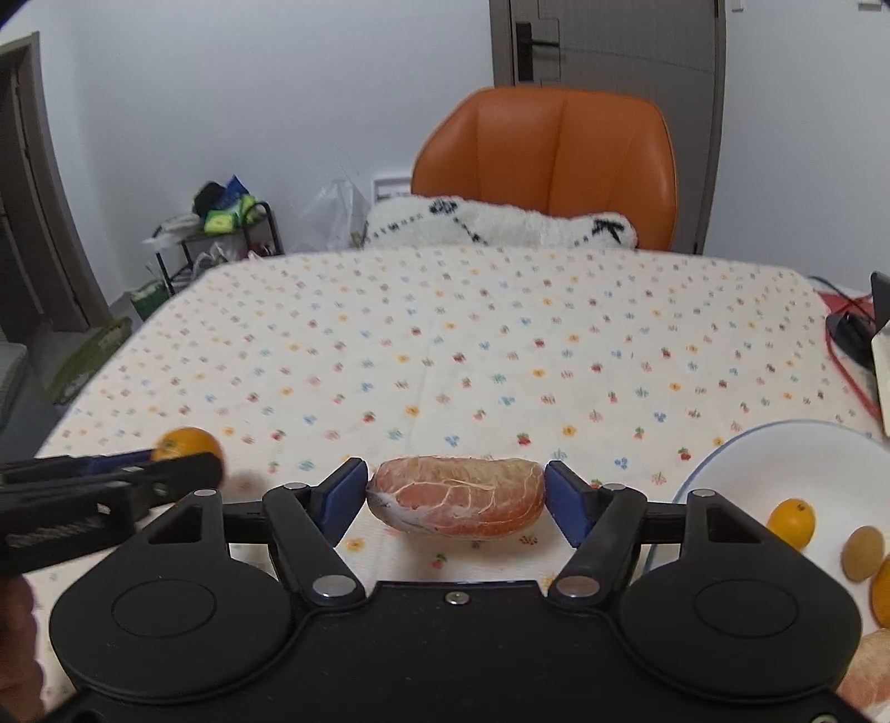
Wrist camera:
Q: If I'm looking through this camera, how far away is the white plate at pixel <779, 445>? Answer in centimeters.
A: 15.1
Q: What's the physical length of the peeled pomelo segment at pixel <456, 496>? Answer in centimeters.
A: 5.7
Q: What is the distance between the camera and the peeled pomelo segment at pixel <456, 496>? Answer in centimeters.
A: 12.4
